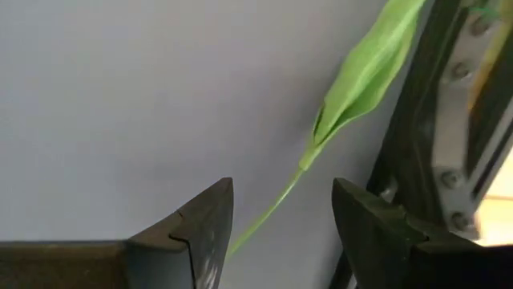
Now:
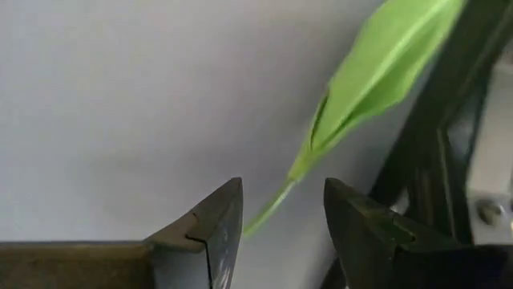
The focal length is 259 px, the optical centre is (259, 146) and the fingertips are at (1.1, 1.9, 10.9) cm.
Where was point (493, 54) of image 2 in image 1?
[438, 72]
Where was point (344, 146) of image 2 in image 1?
[342, 150]
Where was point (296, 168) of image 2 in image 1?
[304, 158]
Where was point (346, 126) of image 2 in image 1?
[339, 126]
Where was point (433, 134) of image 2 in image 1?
[407, 134]
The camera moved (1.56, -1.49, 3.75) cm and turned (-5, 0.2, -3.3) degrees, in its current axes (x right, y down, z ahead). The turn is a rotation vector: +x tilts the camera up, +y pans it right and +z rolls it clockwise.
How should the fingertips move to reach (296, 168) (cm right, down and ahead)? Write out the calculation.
Match in image 1: (304, 158)
Lens distortion: small
Corrected for the turn = (304, 158) rotated by (5, -0.2, 3.3) degrees = (303, 138)
Parallax in y = 138 − 168 = -30 px
Pixels from centre = 138 − 146 = -8 px
Depth = (focal length × move down − pixels from centre × move ahead) / parallax = (259 × (-1.49) − (-8) × 3.75) / (-30) = (-385.91 − (-30)) / (-30) = -355.91 / (-30) = 11.9 cm
Right of the camera = (x − centre x) × depth / focal length = (296 − 259) × 11.9 / 259 = 1.7 cm
Down from the camera = (y − centre y) × depth / focal length = (168 − 146) × 11.9 / 259 = 1.0 cm
From the fingertips = (right, down, depth) − fingertips = (1.7, 1.0, 11.9) − (1.1, 1.9, 10.9) = (0.6, -0.9, 1.0) cm
Between the fingers? maybe
